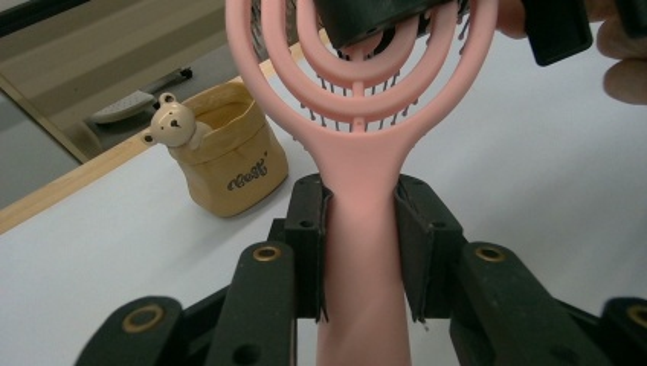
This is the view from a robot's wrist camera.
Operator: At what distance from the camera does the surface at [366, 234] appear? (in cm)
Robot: Approx. 9 centimeters
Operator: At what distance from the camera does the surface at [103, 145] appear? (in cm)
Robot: Approx. 170 centimeters
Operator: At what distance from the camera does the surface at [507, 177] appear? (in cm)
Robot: Approx. 23 centimeters
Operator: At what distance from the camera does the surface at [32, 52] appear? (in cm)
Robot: Approx. 106 centimeters
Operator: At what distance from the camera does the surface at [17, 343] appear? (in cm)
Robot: Approx. 24 centimeters
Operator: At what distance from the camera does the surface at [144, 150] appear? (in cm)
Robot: Approx. 42 centimeters
